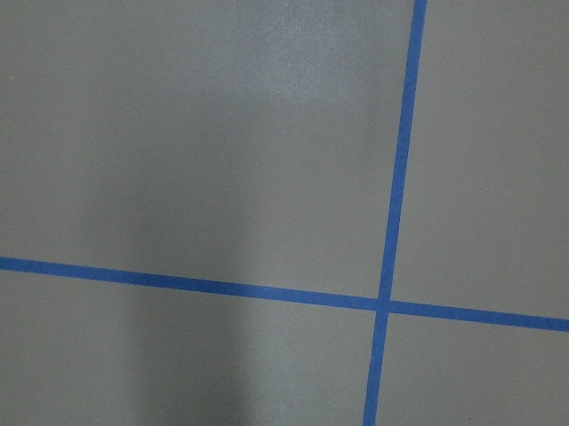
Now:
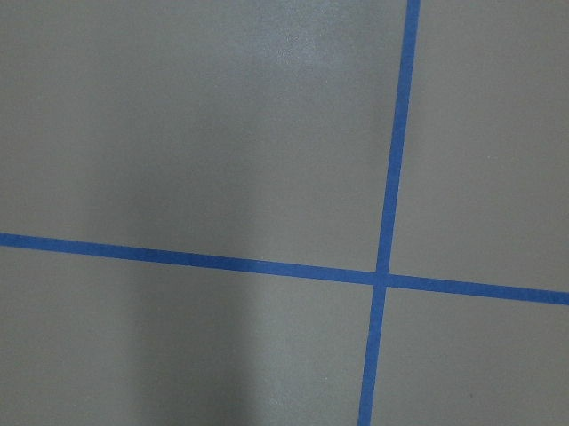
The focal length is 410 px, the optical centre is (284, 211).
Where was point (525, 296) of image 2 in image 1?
[522, 323]
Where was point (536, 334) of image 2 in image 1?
[533, 359]
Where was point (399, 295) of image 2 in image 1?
[401, 322]
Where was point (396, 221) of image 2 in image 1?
[397, 249]
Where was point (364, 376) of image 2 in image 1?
[367, 400]
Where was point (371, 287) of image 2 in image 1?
[373, 313]
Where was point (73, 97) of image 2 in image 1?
[88, 128]
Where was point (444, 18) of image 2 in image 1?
[444, 55]
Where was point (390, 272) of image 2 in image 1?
[392, 298]
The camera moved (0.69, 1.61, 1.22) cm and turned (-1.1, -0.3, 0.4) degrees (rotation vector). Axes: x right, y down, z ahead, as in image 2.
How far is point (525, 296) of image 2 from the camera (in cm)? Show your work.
Same point in image 1: (522, 323)
Lens distortion: small
Corrected for the turn = (522, 323) rotated by (1.1, 0.3, -0.4) degrees = (524, 313)
Disparity in y = 313 - 296 = 17 px
Pixels from centre = 313 - 211 = 102 px
Depth = (focal length * move down - pixels from centre * move ahead) / disparity = (410 * 1.61 - 102 * 1.22) / 17 = (660.1 - 124.44) / 17 = 535.66 / 17 = 31.5 cm
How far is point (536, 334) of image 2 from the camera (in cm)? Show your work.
Same point in image 1: (533, 359)
Lens distortion: small
Corrected for the turn = (533, 359) rotated by (1.1, 0.3, -0.4) degrees = (535, 349)
Disparity in y = 349 - 334 = 15 px
Pixels from centre = 349 - 211 = 138 px
Depth = (focal length * move down - pixels from centre * move ahead) / disparity = (410 * 1.61 - 138 * 1.22) / 15 = (660.1 - 168.36) / 15 = 491.74 / 15 = 32.8 cm
